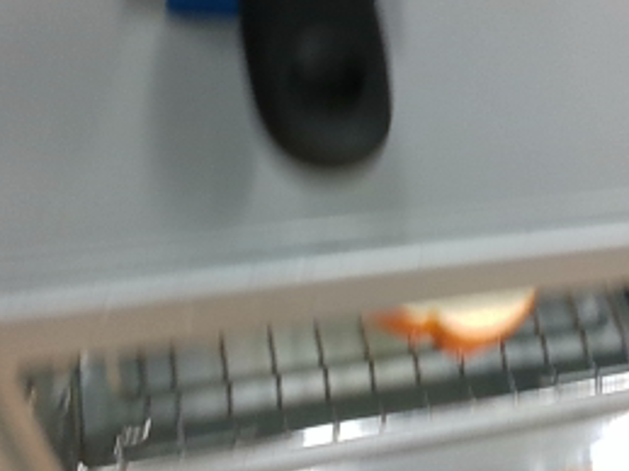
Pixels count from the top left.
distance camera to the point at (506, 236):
7 inches
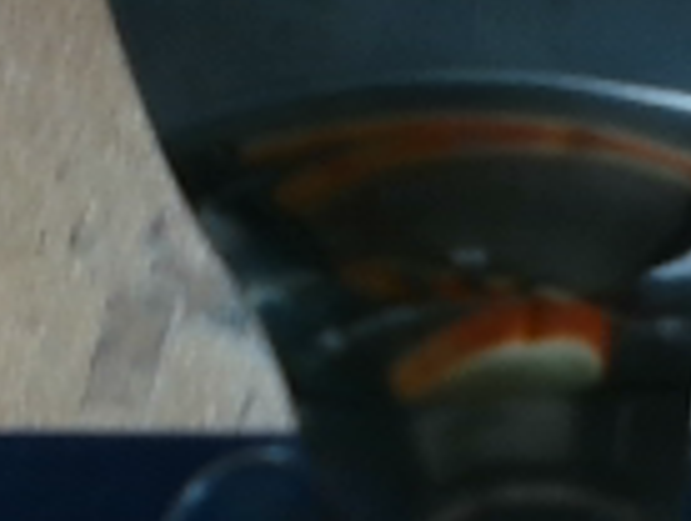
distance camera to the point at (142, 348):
10 inches
